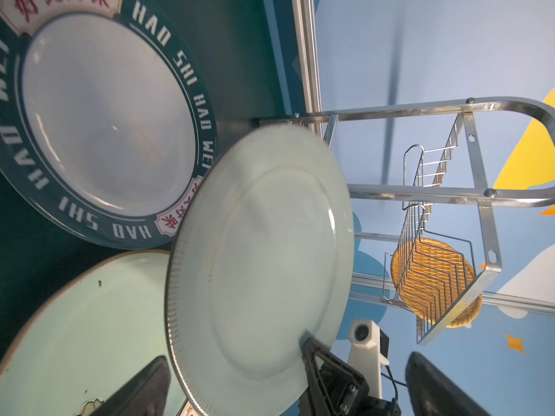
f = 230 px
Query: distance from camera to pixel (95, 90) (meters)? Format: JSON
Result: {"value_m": 0.185}
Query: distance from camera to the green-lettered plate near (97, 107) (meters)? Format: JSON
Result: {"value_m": 0.187}
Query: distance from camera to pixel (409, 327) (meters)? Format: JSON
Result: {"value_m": 0.784}
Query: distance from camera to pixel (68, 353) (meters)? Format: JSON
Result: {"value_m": 0.177}
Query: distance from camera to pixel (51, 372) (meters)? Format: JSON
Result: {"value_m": 0.168}
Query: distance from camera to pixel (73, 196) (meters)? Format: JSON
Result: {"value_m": 0.173}
